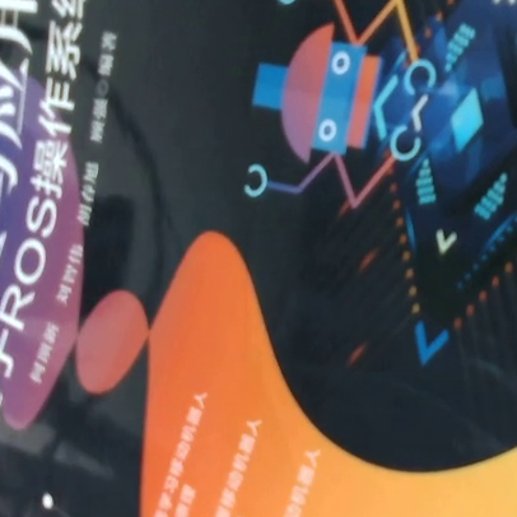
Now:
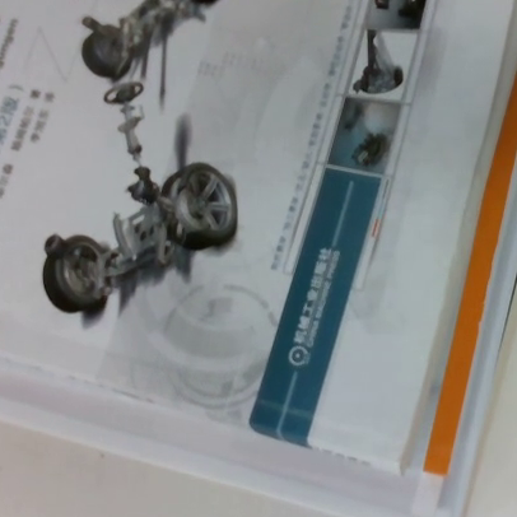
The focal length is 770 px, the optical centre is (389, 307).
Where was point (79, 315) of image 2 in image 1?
out of view
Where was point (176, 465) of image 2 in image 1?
out of view
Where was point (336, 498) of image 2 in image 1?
out of view
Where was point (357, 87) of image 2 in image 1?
out of view
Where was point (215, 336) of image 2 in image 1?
out of view
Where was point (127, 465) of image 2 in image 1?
out of view
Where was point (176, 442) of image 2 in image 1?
out of view
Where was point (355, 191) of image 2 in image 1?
out of view
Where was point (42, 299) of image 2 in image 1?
out of view
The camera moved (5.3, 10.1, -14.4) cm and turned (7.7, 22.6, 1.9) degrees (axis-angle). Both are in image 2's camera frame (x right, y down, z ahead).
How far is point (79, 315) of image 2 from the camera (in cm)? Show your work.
Same point in image 1: out of view, so can't triangulate
Estimated depth ≈ 27.5 cm
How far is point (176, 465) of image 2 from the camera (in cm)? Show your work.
Same point in image 1: out of view, so can't triangulate
Estimated depth ≈ 29.4 cm
